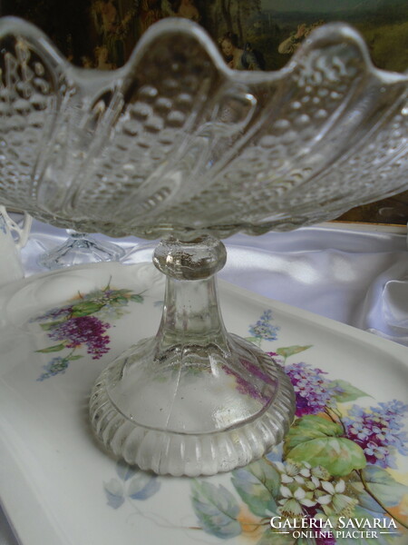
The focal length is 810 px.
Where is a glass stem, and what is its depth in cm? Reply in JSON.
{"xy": [190, 293], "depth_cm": 39.1}
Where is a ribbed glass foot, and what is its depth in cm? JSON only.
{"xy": [191, 381], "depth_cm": 39.1}
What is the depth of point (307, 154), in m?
0.28
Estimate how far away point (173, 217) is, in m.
0.29
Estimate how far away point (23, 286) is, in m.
0.53
